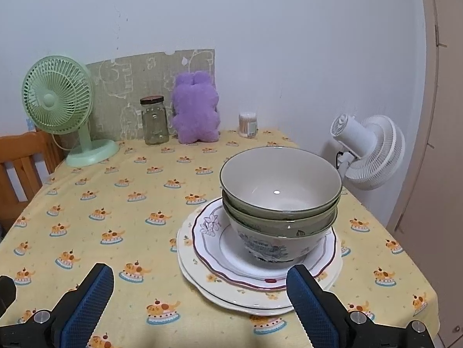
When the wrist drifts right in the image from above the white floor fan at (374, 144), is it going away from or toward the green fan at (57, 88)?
away from
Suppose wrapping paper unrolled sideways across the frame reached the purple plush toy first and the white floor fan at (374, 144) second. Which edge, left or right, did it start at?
left
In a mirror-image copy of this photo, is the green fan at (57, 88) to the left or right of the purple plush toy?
right
